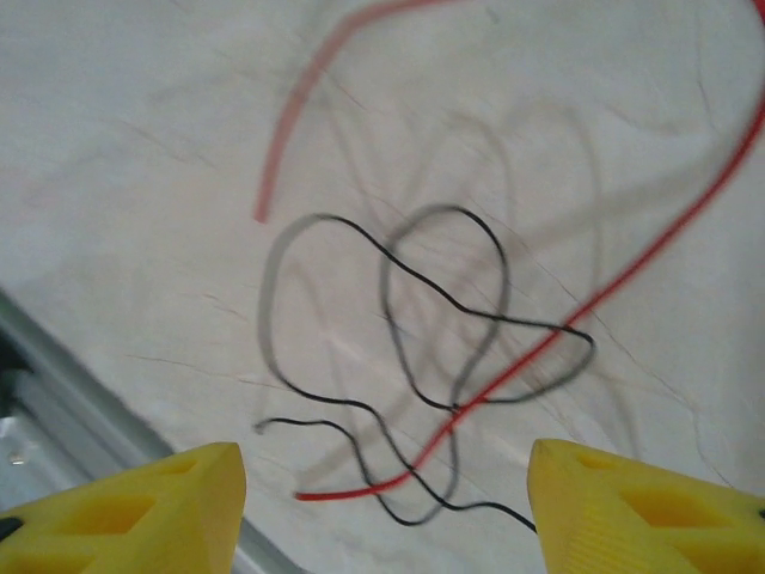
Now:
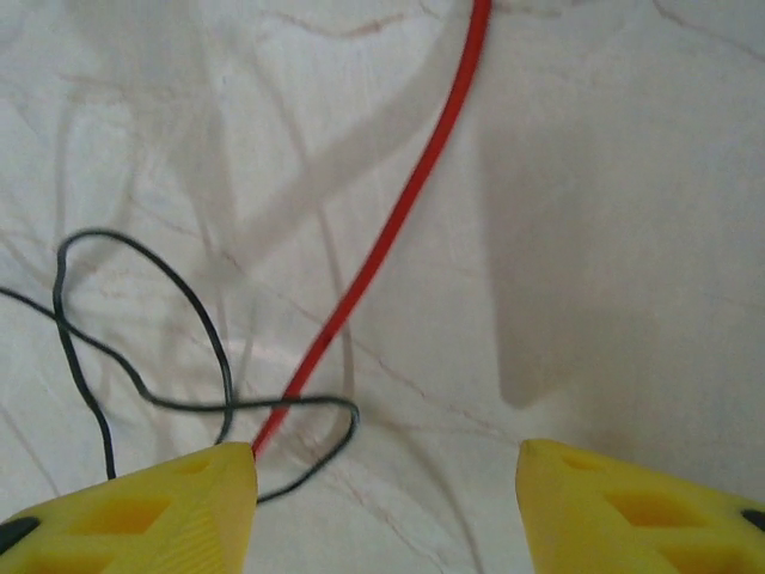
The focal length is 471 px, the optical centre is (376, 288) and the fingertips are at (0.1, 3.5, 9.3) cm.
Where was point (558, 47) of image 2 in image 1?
out of view
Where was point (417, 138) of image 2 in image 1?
[680, 202]
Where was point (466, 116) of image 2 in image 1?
[719, 195]
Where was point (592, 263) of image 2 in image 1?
out of view
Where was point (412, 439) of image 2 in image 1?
[616, 388]
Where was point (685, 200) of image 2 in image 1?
out of view
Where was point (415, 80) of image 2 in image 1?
[689, 165]
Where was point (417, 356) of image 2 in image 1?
[638, 336]
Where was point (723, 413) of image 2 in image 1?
out of view
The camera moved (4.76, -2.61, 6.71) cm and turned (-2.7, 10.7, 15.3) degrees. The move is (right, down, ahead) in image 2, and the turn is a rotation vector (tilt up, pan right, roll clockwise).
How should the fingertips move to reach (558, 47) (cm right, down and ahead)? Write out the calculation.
Same point in image 1: out of view, so can't triangulate
Depth ≈ 8.2 cm
Right of the camera = (x − centre x) × depth ÷ focal length = (558 − 376) × 8.2 ÷ 471 = 3.2 cm
Down from the camera = (y − centre y) × depth ÷ focal length = (47 − 288) × 8.2 ÷ 471 = -4.2 cm
Offset = (right, down, depth) − fingertips = (3.2, -4.2, 8.2) − (0.1, 3.5, 9.3) = (3.1, -7.7, -1.1) cm
Between the fingers? no
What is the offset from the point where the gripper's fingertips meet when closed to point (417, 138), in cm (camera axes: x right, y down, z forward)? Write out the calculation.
Same point in image 1: (680, 202)
Lens distortion: small
Corrected for the turn = (680, 202) rotated by (2.7, -10.7, -15.3) degrees = (539, 127)
Disparity in x = 539 − 417 = 122 px
Pixels from centre = 539 − 376 = 163 px
Depth = (focal length × move right − pixels from centre × move ahead) ÷ disparity = (471 × 4.76 − 163 × 6.71) ÷ 122 = (2241.96 − 1093.73) ÷ 122 = 1148.23 ÷ 122 = 9.4 cm
Right of the camera = (x − centre x) × depth ÷ focal length = (417 − 376) × 9.4 ÷ 471 = 0.8 cm
Down from the camera = (y − centre y) × depth ÷ focal length = (138 − 288) × 9.4 ÷ 471 = -3.0 cm
Offset = (right, down, depth) − fingertips = (0.8, -3.0, 9.4) − (0.1, 3.5, 9.3) = (0.7, -6.5, 0.1) cm
Between the fingers? no
